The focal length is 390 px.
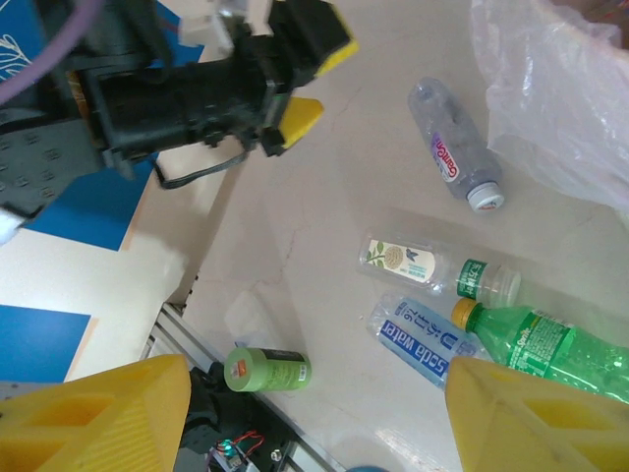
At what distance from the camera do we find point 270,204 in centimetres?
65.4

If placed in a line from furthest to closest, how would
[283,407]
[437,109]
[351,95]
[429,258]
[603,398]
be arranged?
[351,95], [283,407], [437,109], [429,258], [603,398]

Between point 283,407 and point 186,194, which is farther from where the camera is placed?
point 186,194

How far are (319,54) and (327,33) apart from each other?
19mm

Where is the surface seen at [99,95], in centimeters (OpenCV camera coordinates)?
(-13.1, -8.6, 23.5)

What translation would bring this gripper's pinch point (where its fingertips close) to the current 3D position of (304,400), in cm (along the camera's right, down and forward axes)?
(-1.2, 18.1, 40.8)

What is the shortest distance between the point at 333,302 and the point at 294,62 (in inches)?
12.78

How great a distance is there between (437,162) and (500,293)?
0.528ft

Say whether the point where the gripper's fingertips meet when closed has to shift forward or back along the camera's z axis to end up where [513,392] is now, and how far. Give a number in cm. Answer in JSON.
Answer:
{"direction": "back", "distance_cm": 2.2}

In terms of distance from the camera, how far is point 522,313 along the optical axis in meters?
0.331

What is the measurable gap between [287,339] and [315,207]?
0.648ft

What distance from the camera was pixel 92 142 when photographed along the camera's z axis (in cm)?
23.9

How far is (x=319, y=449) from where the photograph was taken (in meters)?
0.468

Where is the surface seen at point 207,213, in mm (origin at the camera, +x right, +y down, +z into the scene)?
(-214, -45, 791)

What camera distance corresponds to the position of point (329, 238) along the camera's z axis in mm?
551

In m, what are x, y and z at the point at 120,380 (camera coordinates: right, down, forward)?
(-0.038, 0.029, 0.076)

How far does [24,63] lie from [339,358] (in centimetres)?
58.0

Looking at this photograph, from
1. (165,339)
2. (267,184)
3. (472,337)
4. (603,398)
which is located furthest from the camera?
(165,339)

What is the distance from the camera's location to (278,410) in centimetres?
52.4

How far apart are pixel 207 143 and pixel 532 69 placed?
0.224 m

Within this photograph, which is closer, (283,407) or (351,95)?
(283,407)

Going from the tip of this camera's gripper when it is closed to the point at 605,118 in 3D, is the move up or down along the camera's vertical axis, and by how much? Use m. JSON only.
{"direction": "up", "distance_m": 0.072}

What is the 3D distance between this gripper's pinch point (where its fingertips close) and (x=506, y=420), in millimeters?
42

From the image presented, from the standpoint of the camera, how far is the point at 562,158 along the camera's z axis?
16.2 centimetres

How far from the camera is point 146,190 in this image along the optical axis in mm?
689

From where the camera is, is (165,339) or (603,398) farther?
(165,339)

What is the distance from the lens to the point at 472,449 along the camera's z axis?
3.16 inches
